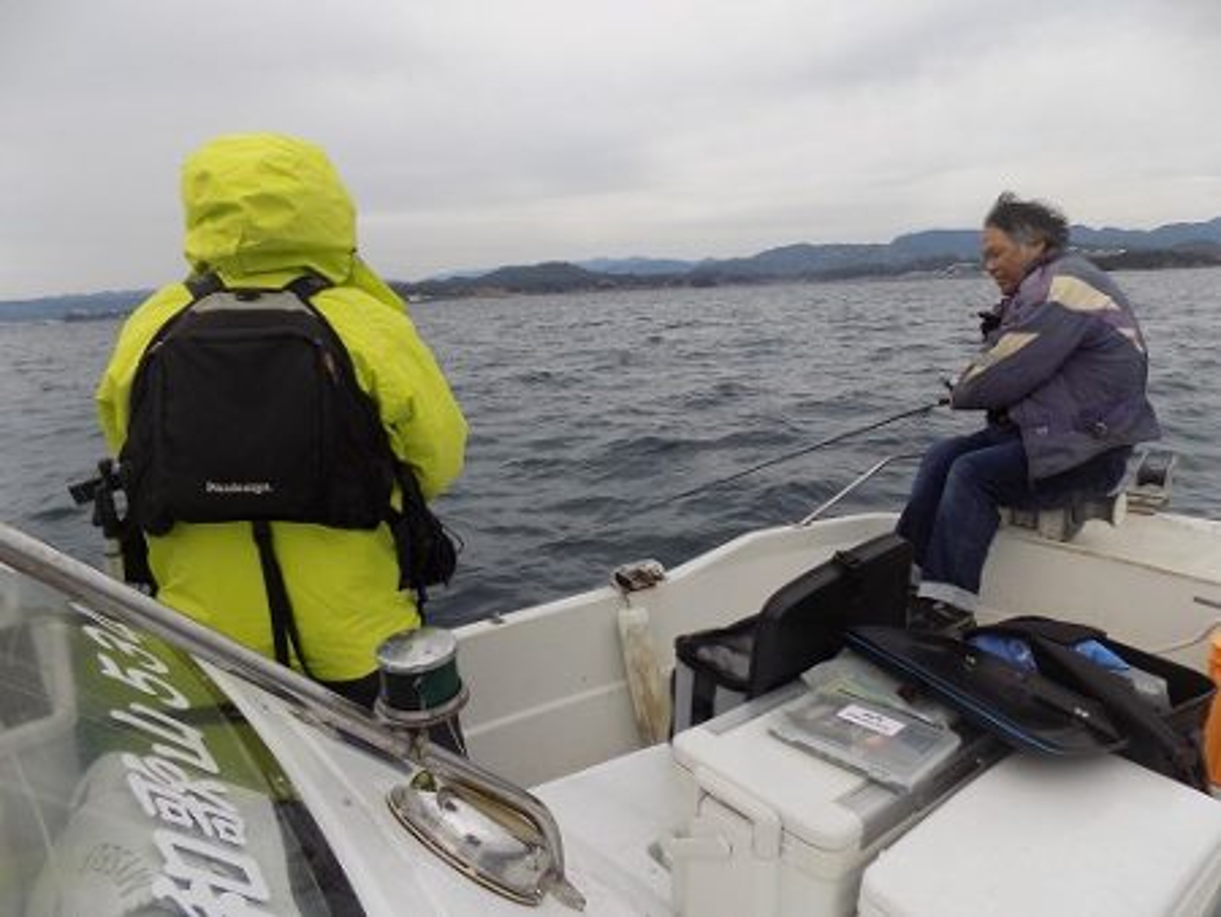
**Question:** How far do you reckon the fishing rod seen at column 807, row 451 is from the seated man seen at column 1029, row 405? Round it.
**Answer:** around 0.8 metres

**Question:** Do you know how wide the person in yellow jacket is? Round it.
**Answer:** around 0.6 metres

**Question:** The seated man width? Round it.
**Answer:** around 0.5 metres

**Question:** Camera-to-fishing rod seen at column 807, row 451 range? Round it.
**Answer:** around 3.5 metres

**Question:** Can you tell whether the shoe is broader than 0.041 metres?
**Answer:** yes

